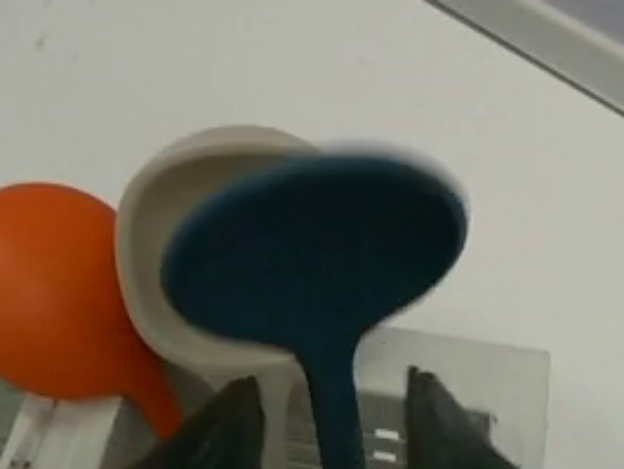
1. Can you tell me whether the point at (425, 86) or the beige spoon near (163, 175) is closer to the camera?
the beige spoon near (163, 175)
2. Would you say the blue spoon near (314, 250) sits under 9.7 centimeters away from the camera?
no
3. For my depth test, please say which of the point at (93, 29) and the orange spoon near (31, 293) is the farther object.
the point at (93, 29)
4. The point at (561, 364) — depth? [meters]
0.331 meters
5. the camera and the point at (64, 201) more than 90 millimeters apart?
yes
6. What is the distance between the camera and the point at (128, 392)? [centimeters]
18.5 centimeters
